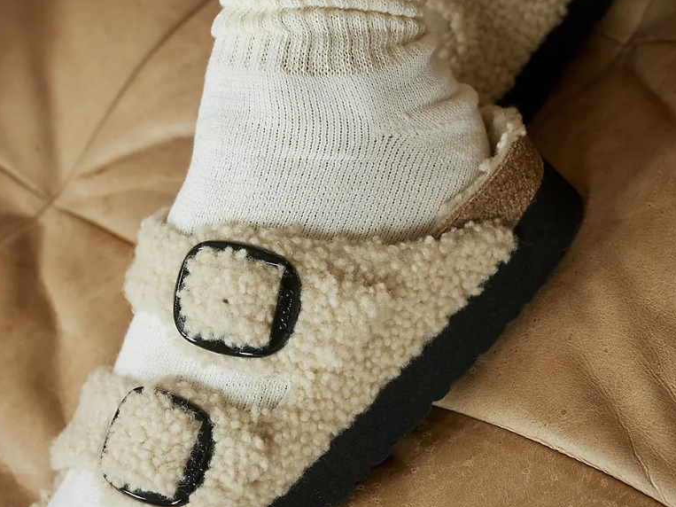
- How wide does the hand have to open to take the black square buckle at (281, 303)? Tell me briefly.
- 44 mm or so.
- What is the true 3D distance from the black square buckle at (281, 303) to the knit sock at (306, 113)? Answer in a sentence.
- The distance is about 69 mm.
